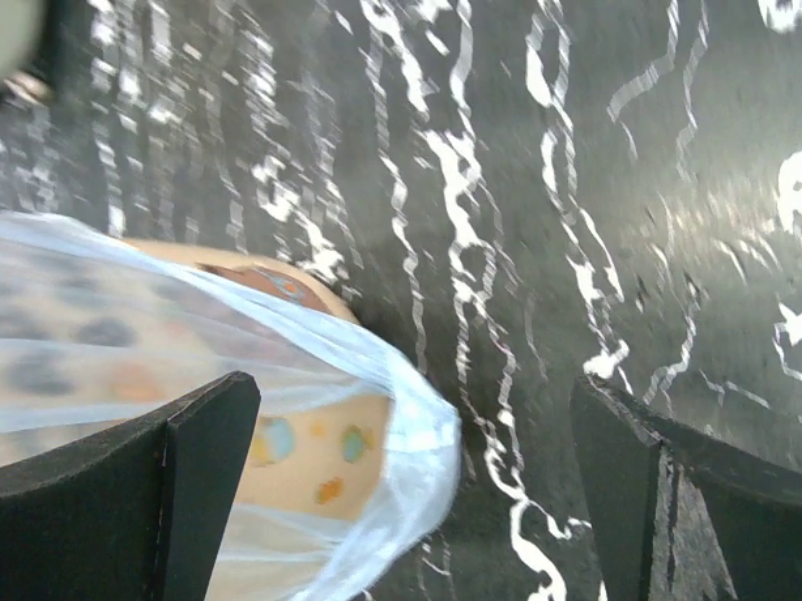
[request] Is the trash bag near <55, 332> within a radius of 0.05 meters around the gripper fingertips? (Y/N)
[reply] N.
